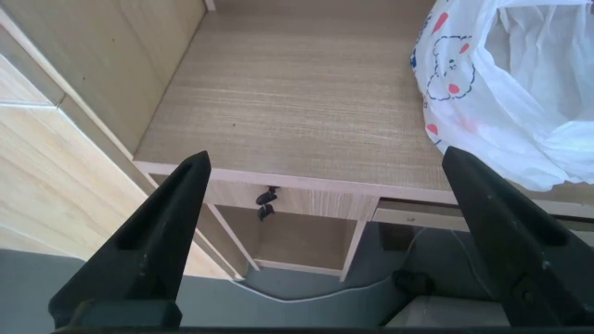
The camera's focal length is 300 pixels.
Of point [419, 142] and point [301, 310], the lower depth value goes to point [419, 142].
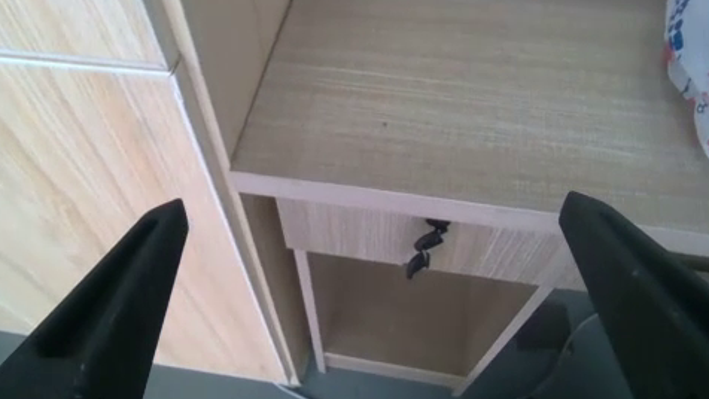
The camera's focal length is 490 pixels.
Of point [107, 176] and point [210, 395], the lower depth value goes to point [107, 176].
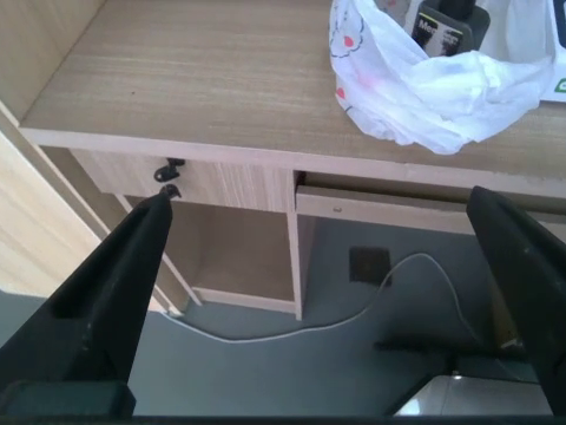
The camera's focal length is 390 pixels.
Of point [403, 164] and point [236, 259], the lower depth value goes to point [403, 164].
